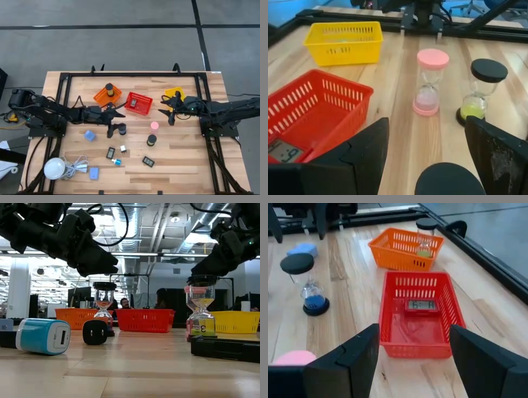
- the yellow-sand timer near <480, 91> left-right relation to gripper: Right
- end effector to the pink timer near <430, 81> axial: 16.6 centimeters
- the yellow-sand timer near <480, 91> approach depth from the gripper tips: 14.3 centimeters
- range to the black cap near <449, 180> from gripper tips: 4.6 centimeters
- end effector lateral offset to the pink timer near <430, 81>: 1.5 centimeters to the right
